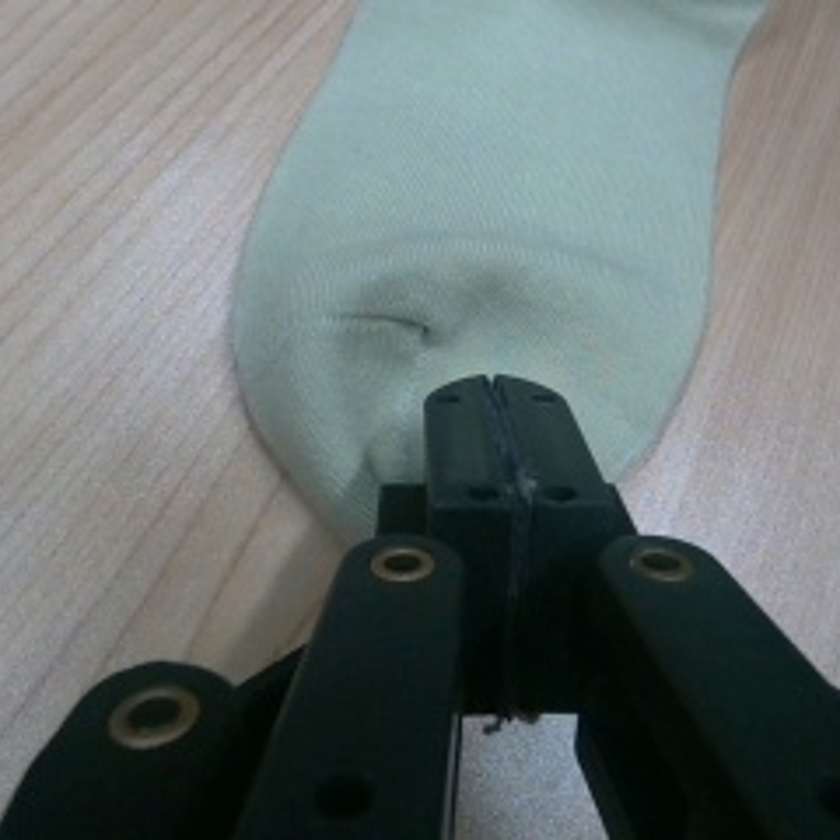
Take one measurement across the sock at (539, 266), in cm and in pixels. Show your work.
True span ≈ 7.9 cm
Edges: (260, 215), (704, 297)
Span in pixels = √((704 − 260)² + (297 − 215)²) = 452 px
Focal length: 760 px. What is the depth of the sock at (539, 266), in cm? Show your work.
Depth = focal length × true span ÷ span in pixels = 760 × 7.9 ÷ 452 = 13.3 cm
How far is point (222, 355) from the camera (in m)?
0.117
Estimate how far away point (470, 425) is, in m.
0.090
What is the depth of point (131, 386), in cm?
11.2
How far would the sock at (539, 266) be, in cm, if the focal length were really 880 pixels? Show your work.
Depth = focal length × true span ÷ span in pixels = 880 × 7.9 ÷ 452 = 15.4 cm
